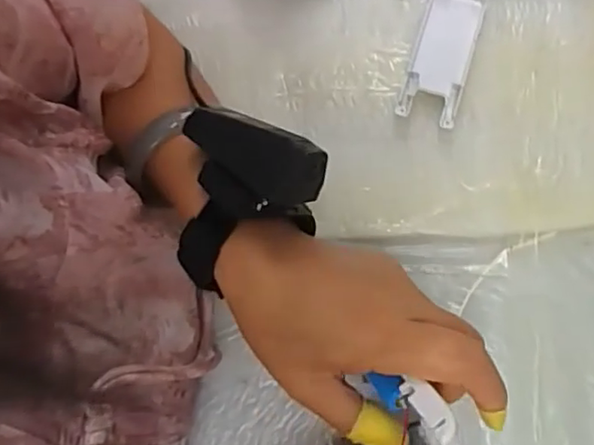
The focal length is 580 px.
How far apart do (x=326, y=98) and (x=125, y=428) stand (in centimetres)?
22.0

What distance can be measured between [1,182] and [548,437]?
311 mm

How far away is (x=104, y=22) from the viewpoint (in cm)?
29.7

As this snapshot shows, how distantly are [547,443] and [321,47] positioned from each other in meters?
0.281

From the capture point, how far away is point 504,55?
1.213ft

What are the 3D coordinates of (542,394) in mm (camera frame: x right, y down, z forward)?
(145, 100, 344)

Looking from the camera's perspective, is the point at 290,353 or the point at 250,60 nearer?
the point at 290,353

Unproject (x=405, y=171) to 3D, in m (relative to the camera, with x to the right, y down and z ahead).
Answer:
(0.070, -0.033, 0.367)

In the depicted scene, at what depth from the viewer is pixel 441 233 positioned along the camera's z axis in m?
0.362

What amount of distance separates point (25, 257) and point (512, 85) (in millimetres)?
294

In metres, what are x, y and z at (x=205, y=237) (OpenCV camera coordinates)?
(-0.044, 0.006, 0.294)

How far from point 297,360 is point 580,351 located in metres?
0.184

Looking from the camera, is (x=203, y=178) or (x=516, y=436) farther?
(x=516, y=436)

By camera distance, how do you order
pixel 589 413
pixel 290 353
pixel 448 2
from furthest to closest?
pixel 448 2 > pixel 589 413 > pixel 290 353

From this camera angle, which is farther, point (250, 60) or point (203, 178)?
point (250, 60)

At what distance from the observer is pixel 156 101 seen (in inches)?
12.72

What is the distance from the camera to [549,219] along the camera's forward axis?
354 millimetres

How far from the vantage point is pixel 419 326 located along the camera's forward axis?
25.3cm

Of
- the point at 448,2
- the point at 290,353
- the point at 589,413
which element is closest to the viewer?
the point at 290,353

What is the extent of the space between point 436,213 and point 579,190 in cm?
9.3

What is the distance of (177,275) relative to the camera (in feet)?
1.085

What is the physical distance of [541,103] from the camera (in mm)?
363

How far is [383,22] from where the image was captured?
384 mm
